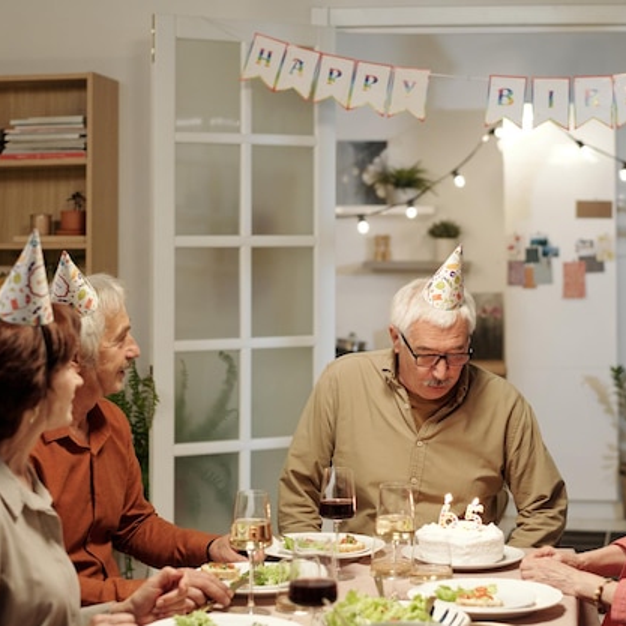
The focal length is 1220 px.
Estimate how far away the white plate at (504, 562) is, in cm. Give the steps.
Endpoints: (418, 565), (525, 554)
Actual size ≈ 23.9 cm
Apparent size = √((525 − 418)² + (565 − 554)²) = 108 px
Distance = focal length × actual size / apparent size = 1220 × 23.9 / 108 = 270.0 cm
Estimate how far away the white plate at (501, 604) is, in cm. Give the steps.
Endpoints: (408, 595), (563, 598)
Actual size ≈ 30.6 cm
Apparent size = √((563 − 408)² + (598 − 595)²) = 155 px
Distance = focal length × actual size / apparent size = 1220 × 30.6 / 155 = 240.9 cm
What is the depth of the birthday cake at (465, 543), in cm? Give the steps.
Endpoints: (417, 543), (504, 543)
Actual size ≈ 19.1 cm
Apparent size = 504 − 417 = 87 px
Distance = focal length × actual size / apparent size = 1220 × 19.1 / 87 = 267.8 cm
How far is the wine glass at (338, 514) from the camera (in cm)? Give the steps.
Endpoints: (335, 466), (335, 578)
Actual size ≈ 23.0 cm
Apparent size = 578 − 466 = 112 px
Distance = focal length × actual size / apparent size = 1220 × 23.0 / 112 = 250.5 cm
